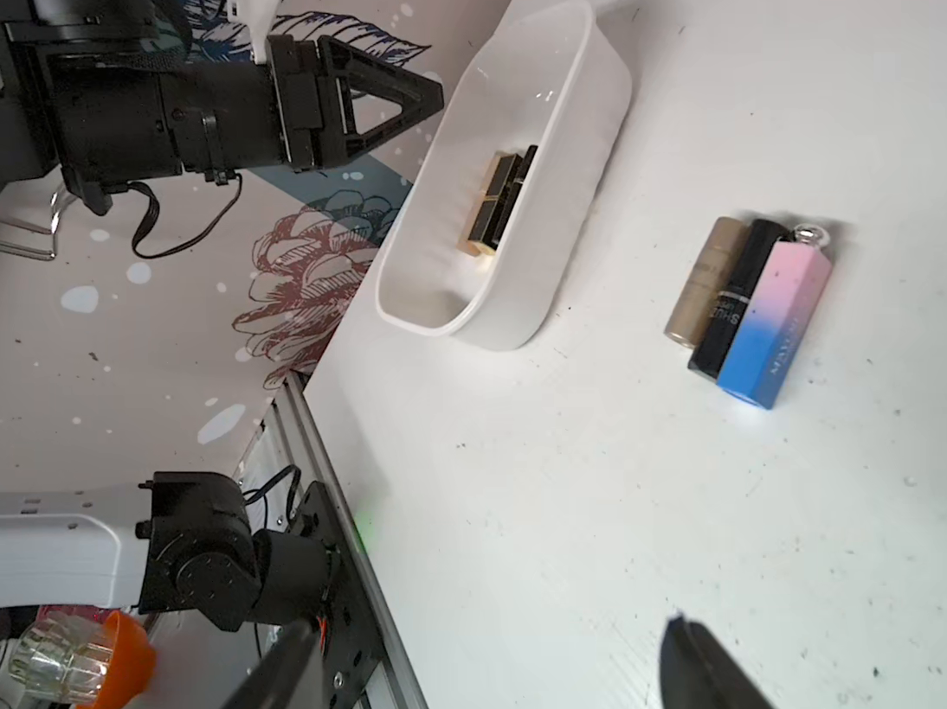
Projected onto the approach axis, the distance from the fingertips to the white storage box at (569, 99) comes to 0.328 metres.
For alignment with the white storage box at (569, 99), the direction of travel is right.
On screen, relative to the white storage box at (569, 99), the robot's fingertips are lower.
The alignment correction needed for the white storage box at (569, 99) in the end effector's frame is 0.048 metres to the right and 0.039 metres up.
